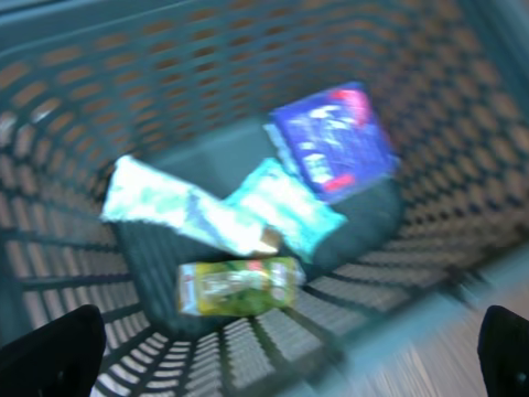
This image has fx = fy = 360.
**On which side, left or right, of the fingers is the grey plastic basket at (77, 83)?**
left

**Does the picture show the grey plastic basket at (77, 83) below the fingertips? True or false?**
false

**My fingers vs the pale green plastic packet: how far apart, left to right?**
left by 16 mm

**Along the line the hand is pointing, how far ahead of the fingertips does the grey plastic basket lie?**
around 224 mm

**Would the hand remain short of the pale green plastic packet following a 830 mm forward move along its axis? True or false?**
false

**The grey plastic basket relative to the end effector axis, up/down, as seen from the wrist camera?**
up by 31 mm

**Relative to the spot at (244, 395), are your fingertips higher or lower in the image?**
higher

